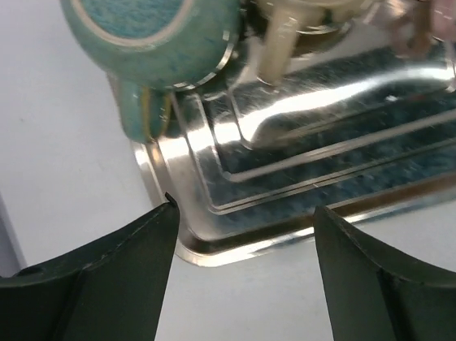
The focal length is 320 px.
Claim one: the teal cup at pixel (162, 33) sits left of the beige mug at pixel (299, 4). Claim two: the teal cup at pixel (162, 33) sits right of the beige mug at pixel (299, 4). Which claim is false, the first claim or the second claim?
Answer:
the second claim
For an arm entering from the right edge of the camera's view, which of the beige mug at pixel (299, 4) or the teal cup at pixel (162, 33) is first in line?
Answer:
the beige mug
